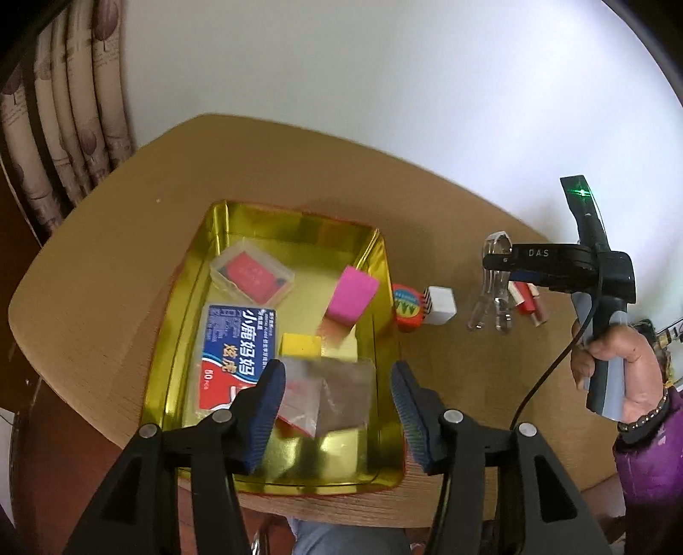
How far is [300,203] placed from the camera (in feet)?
1.12

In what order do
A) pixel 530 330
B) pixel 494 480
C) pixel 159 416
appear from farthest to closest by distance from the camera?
pixel 530 330, pixel 494 480, pixel 159 416

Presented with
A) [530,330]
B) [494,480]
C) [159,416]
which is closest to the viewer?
[159,416]

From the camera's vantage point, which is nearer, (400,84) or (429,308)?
(429,308)

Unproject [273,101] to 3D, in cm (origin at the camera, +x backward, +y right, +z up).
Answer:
(-45.4, -14.3, 42.3)

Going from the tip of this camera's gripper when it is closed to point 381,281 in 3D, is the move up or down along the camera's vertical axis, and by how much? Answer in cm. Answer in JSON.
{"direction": "up", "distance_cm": 4.4}

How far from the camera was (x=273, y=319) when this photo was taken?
19.8 cm

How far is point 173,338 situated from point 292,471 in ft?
0.46

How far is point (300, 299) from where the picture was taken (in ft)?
0.82

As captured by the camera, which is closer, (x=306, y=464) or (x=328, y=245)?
(x=306, y=464)

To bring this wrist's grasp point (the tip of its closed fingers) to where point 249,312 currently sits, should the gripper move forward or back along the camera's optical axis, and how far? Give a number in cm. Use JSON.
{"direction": "forward", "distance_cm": 6.3}

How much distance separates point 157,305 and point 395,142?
52.0cm

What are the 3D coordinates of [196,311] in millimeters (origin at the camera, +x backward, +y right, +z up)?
(-215, -130, -17)

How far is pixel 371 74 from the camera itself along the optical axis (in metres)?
0.37

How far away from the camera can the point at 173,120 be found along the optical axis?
1.667ft

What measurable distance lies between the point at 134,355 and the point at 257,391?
18.4cm

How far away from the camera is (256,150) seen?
388mm

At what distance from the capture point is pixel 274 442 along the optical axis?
0.18 metres

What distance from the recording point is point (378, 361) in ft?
0.72

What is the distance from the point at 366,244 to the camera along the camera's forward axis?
0.28m

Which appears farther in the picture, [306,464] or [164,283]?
[164,283]

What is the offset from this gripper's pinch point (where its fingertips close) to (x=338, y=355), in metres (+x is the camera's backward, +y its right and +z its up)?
(-0.100, 0.000, -0.022)

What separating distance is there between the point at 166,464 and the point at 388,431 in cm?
16.6

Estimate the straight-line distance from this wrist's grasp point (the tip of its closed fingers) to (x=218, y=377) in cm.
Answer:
9.0

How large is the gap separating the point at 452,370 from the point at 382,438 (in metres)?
0.12

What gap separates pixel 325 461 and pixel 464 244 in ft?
1.26

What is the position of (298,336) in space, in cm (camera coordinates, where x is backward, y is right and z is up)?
(-20.0, -3.1, -3.4)
